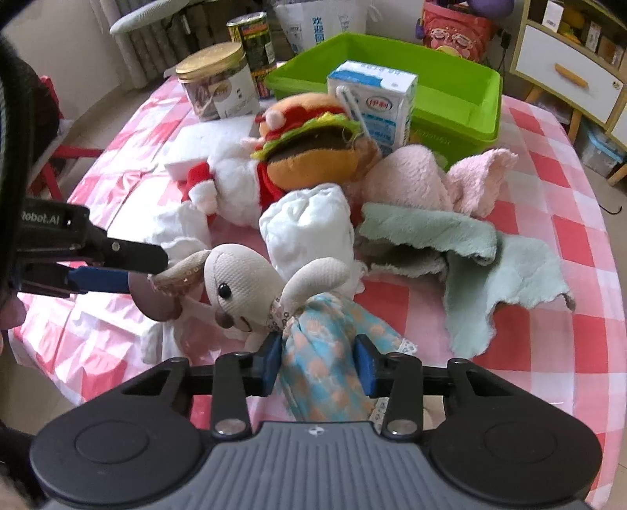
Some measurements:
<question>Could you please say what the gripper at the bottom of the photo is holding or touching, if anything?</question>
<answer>A long-eared plush toy, between its jaws</answer>
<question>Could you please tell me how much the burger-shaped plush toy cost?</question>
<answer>I'm sorry, but the photo doesn't show what the burger plush cost.</answer>
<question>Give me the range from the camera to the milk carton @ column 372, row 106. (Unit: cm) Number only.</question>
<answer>19.0</answer>
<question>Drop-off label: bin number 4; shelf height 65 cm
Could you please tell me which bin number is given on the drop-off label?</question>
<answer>The drop-off label gives bin number 4.</answer>
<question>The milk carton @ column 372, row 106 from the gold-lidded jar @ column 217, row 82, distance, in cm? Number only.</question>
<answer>17.8</answer>
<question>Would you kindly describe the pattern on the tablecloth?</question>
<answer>The tablecloth has a checked pattern in red, pink and white.</answer>
